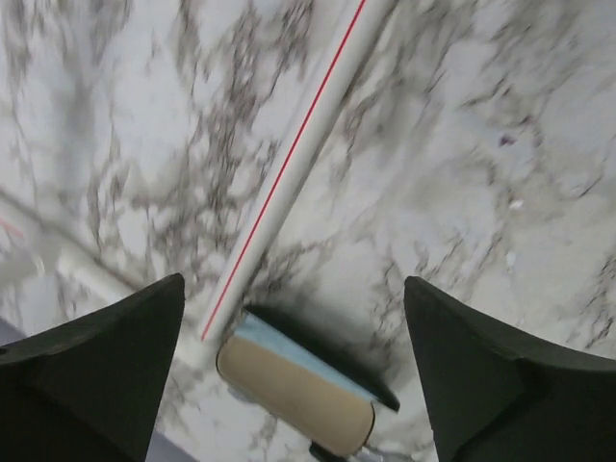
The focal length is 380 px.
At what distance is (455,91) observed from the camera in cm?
25.3

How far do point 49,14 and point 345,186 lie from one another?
0.993 ft

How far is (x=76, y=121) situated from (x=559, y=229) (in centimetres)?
42.8

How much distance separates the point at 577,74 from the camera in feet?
0.750

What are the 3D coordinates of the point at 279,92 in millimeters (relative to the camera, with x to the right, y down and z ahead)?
(-24, -110, 290)

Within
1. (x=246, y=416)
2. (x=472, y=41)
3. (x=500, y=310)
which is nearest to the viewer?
(x=472, y=41)

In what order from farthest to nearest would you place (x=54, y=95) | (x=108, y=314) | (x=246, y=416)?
(x=246, y=416) → (x=54, y=95) → (x=108, y=314)

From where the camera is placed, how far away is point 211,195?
0.343 metres

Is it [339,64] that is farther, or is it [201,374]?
[201,374]

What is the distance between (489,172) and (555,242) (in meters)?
0.069

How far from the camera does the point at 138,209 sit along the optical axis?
376mm

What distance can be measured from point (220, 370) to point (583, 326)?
0.305 m

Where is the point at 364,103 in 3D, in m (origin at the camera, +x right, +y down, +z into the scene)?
(0.039, -0.096, 0.274)

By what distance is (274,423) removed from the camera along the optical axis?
42.3 cm

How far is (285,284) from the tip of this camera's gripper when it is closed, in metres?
0.205

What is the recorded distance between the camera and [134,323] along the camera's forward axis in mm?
106

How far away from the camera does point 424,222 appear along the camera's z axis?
29.0cm

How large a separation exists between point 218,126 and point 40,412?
278 mm

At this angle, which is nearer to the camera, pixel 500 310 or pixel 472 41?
pixel 472 41

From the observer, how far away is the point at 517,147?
25.3 centimetres

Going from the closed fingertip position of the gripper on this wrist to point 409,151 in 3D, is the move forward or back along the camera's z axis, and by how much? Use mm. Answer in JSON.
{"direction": "forward", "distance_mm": 127}

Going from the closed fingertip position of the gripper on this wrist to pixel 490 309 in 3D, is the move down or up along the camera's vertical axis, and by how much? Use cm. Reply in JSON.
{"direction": "down", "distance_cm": 4.0}

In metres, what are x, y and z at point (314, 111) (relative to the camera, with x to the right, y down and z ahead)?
(0.002, -0.085, 0.259)

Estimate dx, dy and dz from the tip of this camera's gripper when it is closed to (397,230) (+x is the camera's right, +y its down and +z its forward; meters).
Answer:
(0.075, -0.023, 0.150)

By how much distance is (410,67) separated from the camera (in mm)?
256

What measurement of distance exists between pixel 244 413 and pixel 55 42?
16.60 inches

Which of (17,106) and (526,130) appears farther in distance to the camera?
(17,106)
